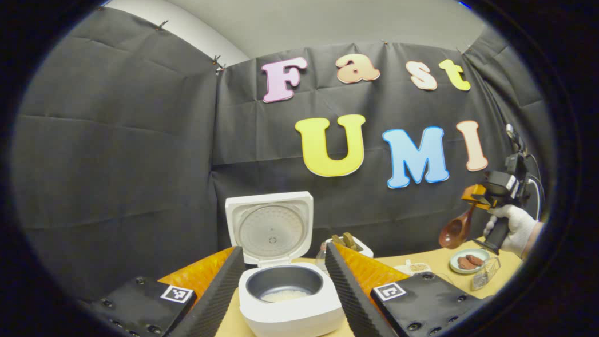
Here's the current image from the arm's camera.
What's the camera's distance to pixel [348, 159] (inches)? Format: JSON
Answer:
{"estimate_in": 34.9}
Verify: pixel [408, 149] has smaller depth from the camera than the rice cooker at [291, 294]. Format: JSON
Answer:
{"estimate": false}
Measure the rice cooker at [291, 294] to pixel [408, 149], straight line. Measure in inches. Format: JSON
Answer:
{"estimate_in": 35.0}
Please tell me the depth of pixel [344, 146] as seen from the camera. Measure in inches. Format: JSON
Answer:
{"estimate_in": 35.9}
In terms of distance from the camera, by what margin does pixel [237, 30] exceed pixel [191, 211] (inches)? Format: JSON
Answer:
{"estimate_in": 45.1}
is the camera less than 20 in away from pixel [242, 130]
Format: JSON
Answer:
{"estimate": false}
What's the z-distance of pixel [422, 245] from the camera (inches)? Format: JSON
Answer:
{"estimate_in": 30.0}
